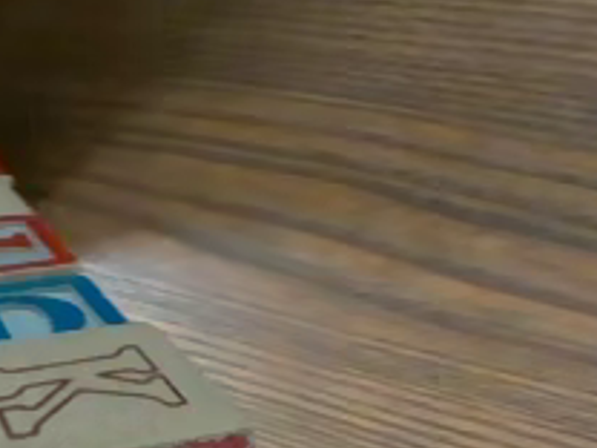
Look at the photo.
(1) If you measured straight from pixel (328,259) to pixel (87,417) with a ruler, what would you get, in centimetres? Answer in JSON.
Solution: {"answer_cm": 9.9}
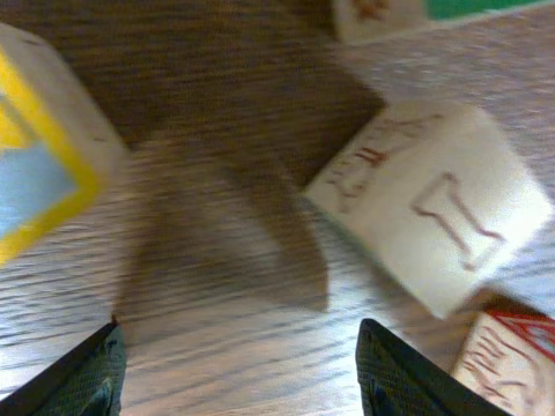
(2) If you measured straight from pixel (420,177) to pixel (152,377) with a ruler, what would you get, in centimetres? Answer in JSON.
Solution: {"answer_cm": 8.5}
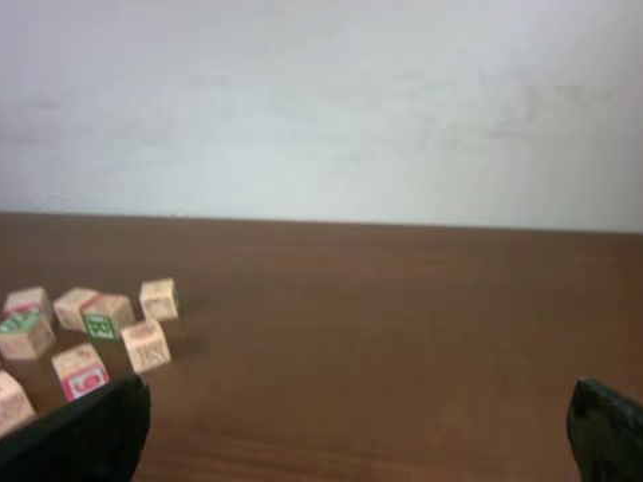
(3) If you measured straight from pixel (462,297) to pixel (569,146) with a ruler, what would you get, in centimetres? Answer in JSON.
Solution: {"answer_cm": 26.8}
